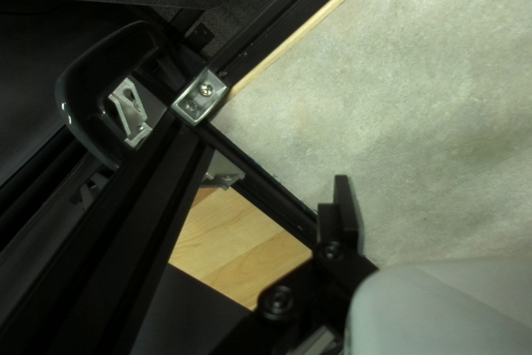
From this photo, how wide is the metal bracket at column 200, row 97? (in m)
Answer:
0.020 metres.
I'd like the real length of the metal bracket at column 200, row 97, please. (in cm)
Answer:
3.4 centimetres.
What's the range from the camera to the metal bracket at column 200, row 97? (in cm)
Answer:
23.0 centimetres.
